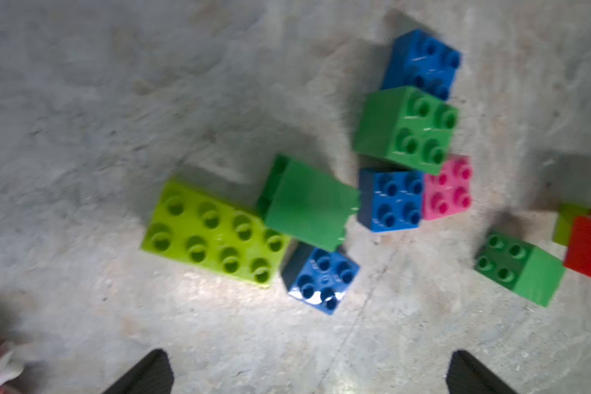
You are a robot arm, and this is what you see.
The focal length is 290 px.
Is pulling the lime oblong brick located at (213, 234) to the left in the photo a way to move it away from the studs-up green brick located at (407, 130)?
Answer: yes
Splitting the image with a vertical line between the lime oblong brick located at (213, 234) and the tipped green brick located at (307, 206), is the lime oblong brick located at (213, 234) in the left or right part?
Answer: left
To drag the studs-up green brick located at (407, 130) away from the tipped green brick located at (307, 206), should I pull it leftward in the picture?
Answer: no
Which side of centre would the pink brick located at (446, 188) appear on in a copy of this photo wrongly mirrored left-to-right once, left or right?
Answer: left
If arms enter from the left and right edges of the photo and the nearer arm always does the grasp, should the right arm take the pink brick located at (446, 188)?
Answer: yes
